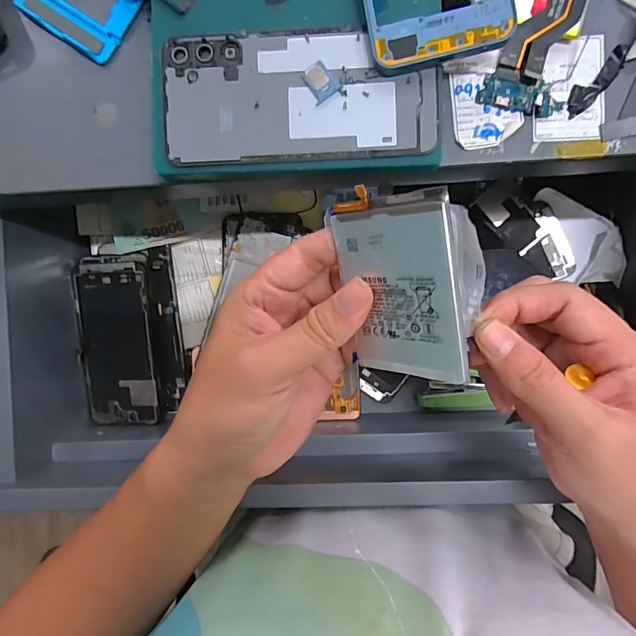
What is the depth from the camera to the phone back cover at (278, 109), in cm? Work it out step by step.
Opposite edges: (161, 106), (437, 97)
Real size across the line of sight ≈ 15.6 cm
Size in pixels = √((437 - 161)² + (106 - 97)²) = 276 px
Focal length ≈ 430 px
Depth = focal length · real size / size in pixels = 430 · 15.6 / 276 = 24.3 cm
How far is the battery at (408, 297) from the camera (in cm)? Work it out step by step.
Opposite edges: (415, 191), (434, 381)
Real size across the line of sight ≈ 8.8 cm
Size in pixels = √((434 - 415)² + (381 - 191)²) = 191 px
Depth = focal length · real size / size in pixels = 430 · 8.8 / 191 = 19.8 cm
